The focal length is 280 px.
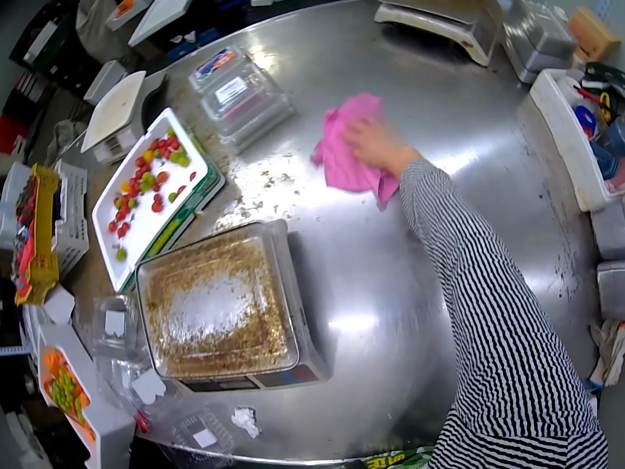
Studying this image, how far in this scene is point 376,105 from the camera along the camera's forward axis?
0.55 m

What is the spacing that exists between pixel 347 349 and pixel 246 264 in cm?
24.0

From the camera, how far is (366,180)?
1.717 ft

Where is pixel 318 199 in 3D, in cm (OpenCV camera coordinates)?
(1.2, -7.0, 55.3)

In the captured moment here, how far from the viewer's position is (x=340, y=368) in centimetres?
48.0

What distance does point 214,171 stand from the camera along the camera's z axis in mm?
557

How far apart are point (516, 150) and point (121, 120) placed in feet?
3.41

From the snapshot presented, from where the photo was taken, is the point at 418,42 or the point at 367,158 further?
the point at 418,42

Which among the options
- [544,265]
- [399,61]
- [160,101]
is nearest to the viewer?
[544,265]

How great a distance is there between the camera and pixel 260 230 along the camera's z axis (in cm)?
44.7

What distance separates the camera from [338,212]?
53.8 cm

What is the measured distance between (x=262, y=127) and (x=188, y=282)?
1.234 ft

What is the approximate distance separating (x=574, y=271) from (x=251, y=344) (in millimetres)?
666

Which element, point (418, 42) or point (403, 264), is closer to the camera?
point (403, 264)

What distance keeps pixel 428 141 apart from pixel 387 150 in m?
0.14

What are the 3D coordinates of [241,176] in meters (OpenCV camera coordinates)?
(-0.161, -0.130, 0.610)

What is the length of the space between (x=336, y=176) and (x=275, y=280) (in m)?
0.23

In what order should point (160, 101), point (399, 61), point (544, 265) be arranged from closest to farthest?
point (544, 265), point (399, 61), point (160, 101)

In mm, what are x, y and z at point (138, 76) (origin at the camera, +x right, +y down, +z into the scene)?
(-565, -497, 650)

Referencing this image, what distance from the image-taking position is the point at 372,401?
1.506 ft

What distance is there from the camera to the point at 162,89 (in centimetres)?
80.6

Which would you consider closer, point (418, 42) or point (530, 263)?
point (530, 263)

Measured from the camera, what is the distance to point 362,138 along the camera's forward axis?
49.3 cm
